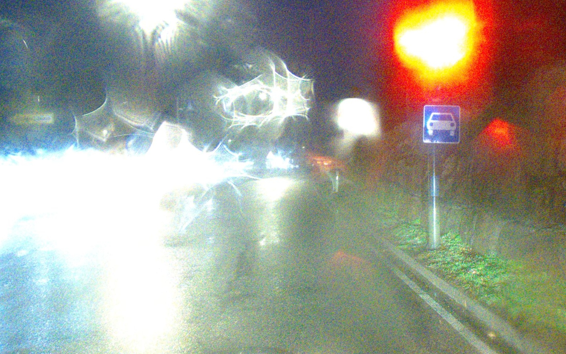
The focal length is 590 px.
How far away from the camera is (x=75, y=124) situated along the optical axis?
19137 millimetres

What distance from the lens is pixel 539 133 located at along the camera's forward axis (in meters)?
7.16

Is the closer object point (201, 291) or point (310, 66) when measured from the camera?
point (201, 291)

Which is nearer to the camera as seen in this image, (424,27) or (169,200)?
(424,27)

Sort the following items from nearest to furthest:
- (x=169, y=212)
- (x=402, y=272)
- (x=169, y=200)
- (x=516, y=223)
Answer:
(x=516, y=223)
(x=402, y=272)
(x=169, y=212)
(x=169, y=200)

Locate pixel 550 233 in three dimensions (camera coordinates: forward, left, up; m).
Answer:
(6.59, -3.04, -0.61)

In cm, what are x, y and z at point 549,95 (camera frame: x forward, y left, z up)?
(703, -324, 95)

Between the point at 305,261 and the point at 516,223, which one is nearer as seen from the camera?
the point at 516,223

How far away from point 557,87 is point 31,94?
1643 centimetres

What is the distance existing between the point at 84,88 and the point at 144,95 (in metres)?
7.35

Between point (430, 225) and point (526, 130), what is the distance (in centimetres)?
437

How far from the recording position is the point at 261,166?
70704 mm

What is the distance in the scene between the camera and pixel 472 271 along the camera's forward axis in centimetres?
737

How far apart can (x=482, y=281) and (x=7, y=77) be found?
16534mm

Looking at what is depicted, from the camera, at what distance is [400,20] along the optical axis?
956cm

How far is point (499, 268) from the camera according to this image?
722cm

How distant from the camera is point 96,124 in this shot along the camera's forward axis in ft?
63.4

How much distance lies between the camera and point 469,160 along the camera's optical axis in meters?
9.66

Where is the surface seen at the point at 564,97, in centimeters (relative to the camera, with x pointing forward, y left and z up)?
(659, -321, 86)

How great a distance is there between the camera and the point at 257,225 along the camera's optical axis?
1500 cm

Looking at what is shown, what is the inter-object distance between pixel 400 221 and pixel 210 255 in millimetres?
5514

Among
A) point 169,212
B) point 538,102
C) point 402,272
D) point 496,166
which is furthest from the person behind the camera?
point 169,212

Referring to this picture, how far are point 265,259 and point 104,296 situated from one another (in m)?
3.16
